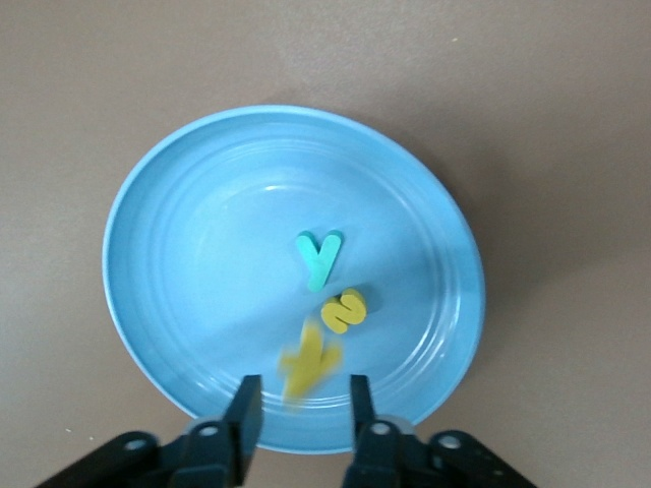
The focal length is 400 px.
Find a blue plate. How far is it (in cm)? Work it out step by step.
Pixel: (206, 273)
Opposite edges: (115, 199), (472, 355)
Span in the image = sqrt((472 - 115)**2 + (355 - 199)**2) = 390 px
True span ~ 19.4 cm
Distance from the camera = focal length * true span / span in the image = 400 * 19.4 / 390 = 19.9 cm
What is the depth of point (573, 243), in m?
0.198
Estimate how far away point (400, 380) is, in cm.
22.1
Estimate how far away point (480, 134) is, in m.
0.186
